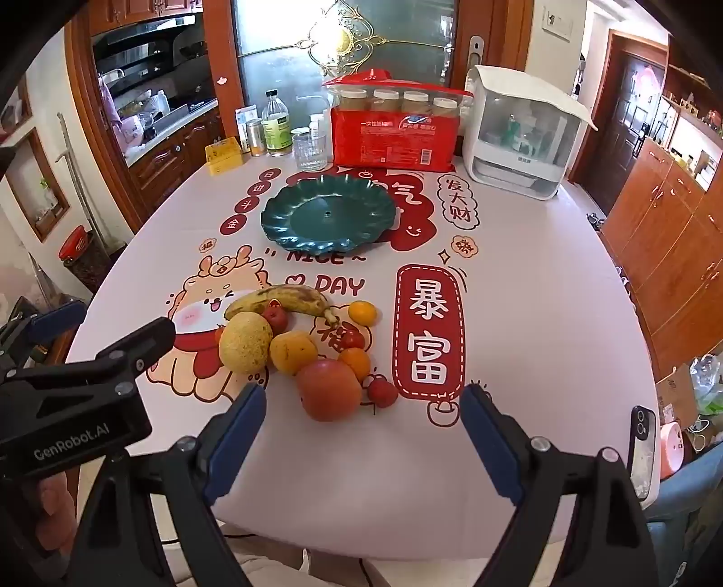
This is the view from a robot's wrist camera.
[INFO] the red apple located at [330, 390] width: 59mm
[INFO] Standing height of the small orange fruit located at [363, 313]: 27mm
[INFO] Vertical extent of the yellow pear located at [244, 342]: 66mm
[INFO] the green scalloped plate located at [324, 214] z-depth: 479mm
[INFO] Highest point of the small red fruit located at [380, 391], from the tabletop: 27mm
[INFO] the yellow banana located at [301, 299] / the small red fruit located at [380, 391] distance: 153mm
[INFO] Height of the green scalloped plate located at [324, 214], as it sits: 22mm
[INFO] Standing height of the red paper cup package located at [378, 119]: 217mm
